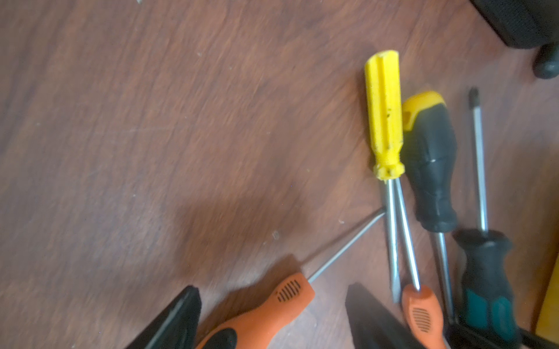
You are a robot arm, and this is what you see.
What three-part shift, in the hand's frame, reaches the orange-handled screwdriver at (272, 311)? [cm]
Answer: left: 0.2, then down: 2.2, then forward: 0.3
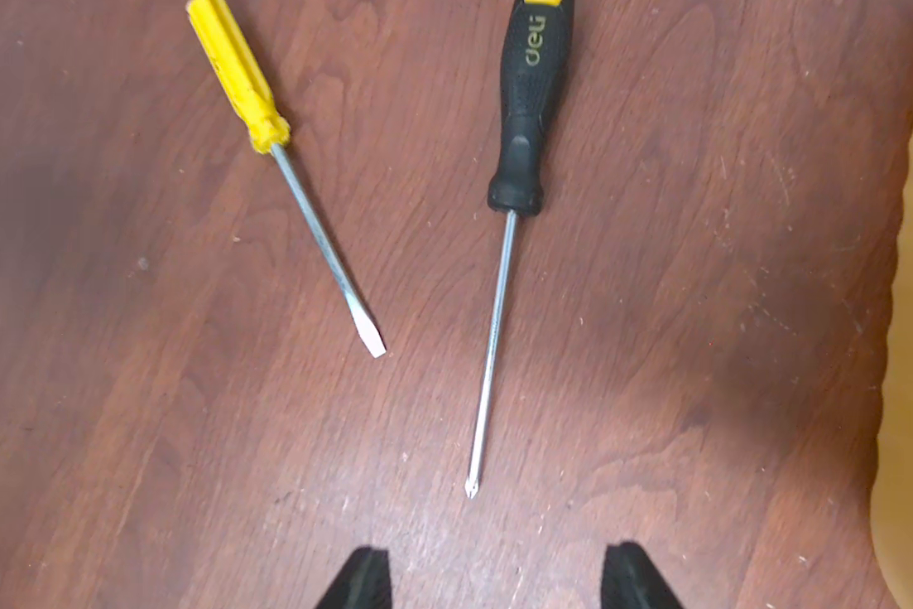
What three-part shift, in the hand's frame, reaches the black-handled screwdriver at (511, 205)? [cm]
Answer: right: 0.2, then up: 1.3, then forward: 13.4
